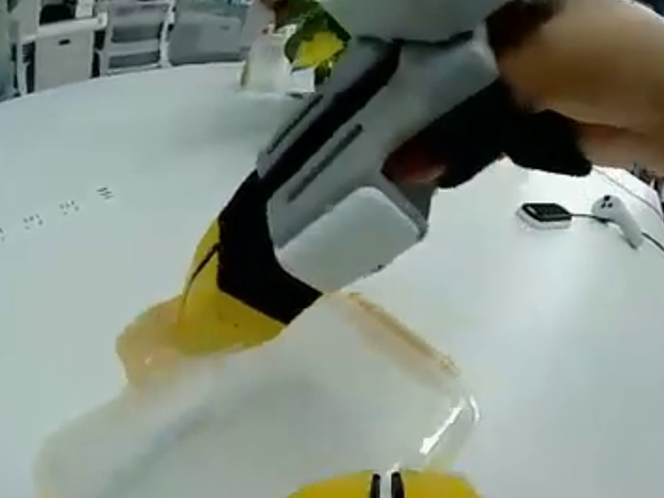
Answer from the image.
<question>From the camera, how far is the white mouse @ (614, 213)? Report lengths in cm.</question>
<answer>61.4</answer>
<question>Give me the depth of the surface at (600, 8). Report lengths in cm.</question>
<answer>6.8</answer>
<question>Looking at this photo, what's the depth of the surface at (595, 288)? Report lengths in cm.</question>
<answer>41.6</answer>
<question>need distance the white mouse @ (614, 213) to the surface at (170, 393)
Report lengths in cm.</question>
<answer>76.1</answer>
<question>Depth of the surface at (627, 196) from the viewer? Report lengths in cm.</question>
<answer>89.6</answer>
